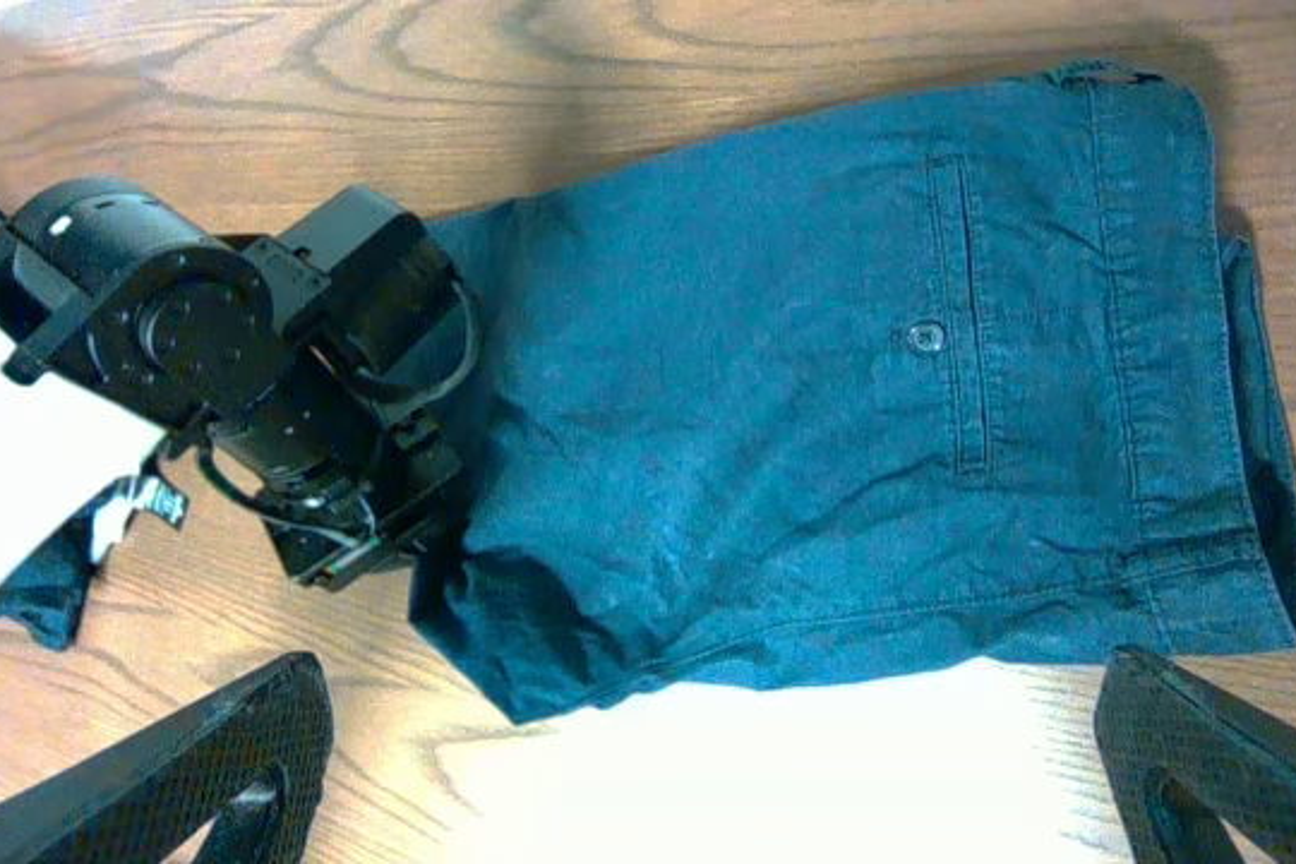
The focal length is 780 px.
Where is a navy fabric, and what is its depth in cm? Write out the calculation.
Position in the image: (867, 423)
Endpoints: (811, 115), (865, 677)
Apparent span = √((865 - 811)² + (677 - 115)²) = 565 px
Real span ≈ 27.3 cm
Distance from the camera = focal length · real span / apparent span = 780 · 27.3 / 565 = 37.7 cm
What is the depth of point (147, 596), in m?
0.63
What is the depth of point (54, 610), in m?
0.64
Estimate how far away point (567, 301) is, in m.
0.43
